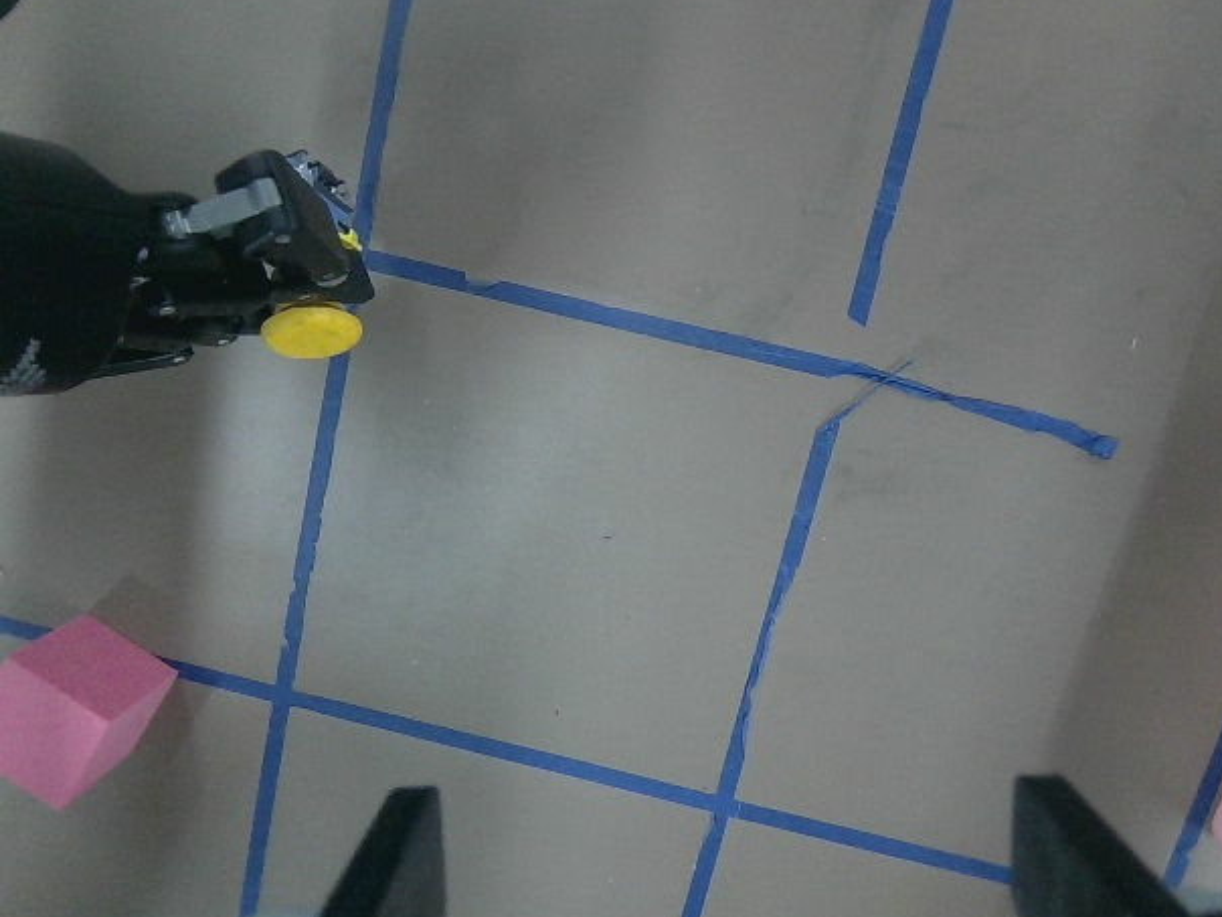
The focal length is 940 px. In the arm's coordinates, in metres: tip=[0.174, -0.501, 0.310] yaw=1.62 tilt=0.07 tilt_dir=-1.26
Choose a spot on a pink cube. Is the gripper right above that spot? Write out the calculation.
Pink cube: at (83, 693)
Where the gripper would land: (720, 504)
Gap right in the picture ≈ -0.313 m
Gap up in the picture ≈ -0.083 m
Picture right, in the arm's axes = (cos(yaw), sin(yaw)) = (cos(1.62), sin(1.62)) = (-0.049, 0.999)
Picture up, in the arm's axes = (-sin(yaw), cos(yaw)) = (-0.999, -0.049)
Move = gap right × picture right + gap up × picture up = -0.313 × (-0.049, 0.999) + (-0.083) × (-0.999, -0.049) = (0.098, -0.309) m
New position = tip + move = (0.174, -0.501) + (0.098, -0.309) = (0.272, -0.810) m
Length of the move = √(0.098² + (-0.309)²) = 0.324 m
Lined up (within 0.02 m)? 0.324 ≥ 0.02, so no
